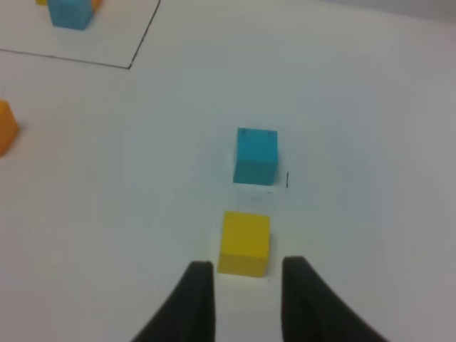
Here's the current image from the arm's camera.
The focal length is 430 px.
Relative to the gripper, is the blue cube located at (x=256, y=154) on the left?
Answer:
No.
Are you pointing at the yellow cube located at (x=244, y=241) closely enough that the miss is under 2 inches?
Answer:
No.
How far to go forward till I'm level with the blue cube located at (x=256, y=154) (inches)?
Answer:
About 11.3 inches.
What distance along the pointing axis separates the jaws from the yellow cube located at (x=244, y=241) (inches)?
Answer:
About 8.2 inches.
